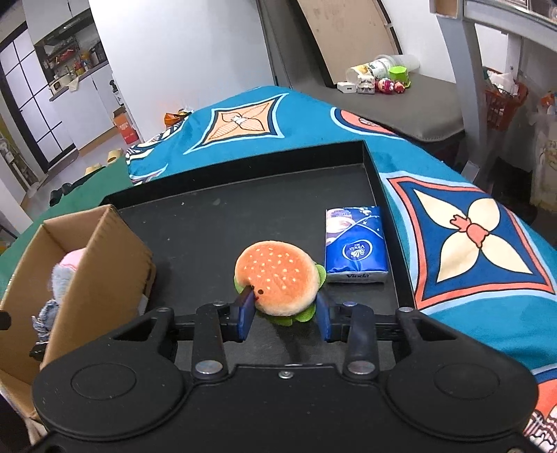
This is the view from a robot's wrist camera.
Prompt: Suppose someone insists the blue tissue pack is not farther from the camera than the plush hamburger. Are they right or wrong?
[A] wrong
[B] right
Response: A

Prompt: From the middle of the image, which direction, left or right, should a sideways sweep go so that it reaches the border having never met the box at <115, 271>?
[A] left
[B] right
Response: B

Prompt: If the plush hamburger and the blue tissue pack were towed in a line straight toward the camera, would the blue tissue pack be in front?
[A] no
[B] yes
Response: A

